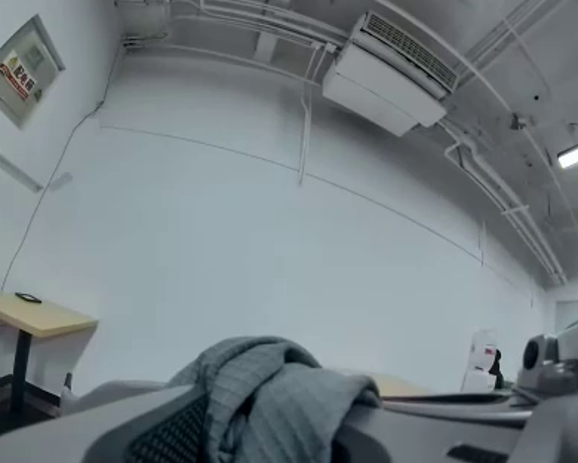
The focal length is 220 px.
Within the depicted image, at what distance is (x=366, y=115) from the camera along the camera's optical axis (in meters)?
1.925

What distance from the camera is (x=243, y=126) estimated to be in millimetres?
1645

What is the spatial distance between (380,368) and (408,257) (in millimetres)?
932

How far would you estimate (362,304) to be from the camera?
158.2 centimetres

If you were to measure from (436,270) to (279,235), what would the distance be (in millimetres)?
1583

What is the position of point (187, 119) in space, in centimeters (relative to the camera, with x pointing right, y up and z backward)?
(-69.3, 85.8, -149.7)

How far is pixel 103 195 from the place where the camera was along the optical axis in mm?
1117

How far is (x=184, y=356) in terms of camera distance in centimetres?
103.3

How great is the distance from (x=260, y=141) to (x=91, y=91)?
130.8 cm

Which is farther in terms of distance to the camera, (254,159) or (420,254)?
(420,254)

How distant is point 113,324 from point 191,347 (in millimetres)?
493

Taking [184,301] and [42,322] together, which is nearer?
[42,322]

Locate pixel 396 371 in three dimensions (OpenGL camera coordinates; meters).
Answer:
(0.922, -1.055, -1.565)

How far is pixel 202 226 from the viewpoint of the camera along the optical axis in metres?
1.303

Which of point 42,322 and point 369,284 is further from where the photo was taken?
point 369,284

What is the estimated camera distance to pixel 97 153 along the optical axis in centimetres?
117.6

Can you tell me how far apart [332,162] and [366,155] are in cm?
41.5

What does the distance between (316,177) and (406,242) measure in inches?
37.61

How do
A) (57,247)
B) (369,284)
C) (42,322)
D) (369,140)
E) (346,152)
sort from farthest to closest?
(369,140) → (346,152) → (369,284) → (57,247) → (42,322)

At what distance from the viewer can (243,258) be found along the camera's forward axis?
1.342m

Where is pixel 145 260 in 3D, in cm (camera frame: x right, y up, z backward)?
(-82.1, -14.4, -111.2)

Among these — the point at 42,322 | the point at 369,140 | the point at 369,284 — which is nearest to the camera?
the point at 42,322

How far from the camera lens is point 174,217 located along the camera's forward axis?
1.252 metres
